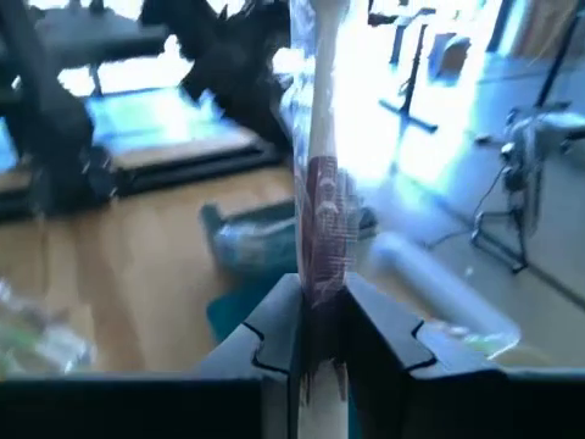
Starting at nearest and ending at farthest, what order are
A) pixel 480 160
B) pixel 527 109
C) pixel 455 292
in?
1. pixel 455 292
2. pixel 480 160
3. pixel 527 109

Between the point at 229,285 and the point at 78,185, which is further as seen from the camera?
the point at 78,185

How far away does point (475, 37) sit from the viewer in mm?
4522

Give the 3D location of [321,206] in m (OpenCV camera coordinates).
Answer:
(0.007, -0.003, 0.094)

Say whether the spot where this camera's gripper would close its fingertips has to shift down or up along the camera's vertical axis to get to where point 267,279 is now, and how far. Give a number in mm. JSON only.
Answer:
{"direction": "down", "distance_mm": 46}

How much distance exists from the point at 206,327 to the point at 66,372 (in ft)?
0.468

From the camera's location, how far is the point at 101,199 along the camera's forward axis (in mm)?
620

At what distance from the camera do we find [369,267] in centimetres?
49.8

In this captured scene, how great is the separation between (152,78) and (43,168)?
3.394 metres

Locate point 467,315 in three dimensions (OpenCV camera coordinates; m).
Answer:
(0.185, 0.101, 0.417)

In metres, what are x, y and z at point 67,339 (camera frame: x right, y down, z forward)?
(-0.241, 0.128, 0.414)

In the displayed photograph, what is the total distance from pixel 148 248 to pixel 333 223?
504 millimetres

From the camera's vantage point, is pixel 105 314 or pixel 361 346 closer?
pixel 361 346

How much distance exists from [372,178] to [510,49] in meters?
3.605

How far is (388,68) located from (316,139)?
14.663ft

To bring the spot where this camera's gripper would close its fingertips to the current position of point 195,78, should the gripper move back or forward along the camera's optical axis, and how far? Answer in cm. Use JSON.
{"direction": "forward", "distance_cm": 20.1}

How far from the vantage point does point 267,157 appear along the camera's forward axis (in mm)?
752

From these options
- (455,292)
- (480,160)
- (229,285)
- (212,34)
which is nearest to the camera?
(212,34)

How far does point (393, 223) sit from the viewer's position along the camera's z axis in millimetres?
2085

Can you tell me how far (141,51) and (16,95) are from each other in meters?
0.332

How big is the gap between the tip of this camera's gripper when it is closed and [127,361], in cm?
36.6

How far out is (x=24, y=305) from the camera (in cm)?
45.3

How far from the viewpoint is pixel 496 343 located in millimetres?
380

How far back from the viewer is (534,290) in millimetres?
1708

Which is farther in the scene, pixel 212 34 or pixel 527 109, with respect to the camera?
pixel 527 109

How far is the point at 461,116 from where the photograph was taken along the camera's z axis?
3.349 m

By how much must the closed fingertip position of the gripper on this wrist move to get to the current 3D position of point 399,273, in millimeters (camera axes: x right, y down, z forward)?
(125, 50, 388)
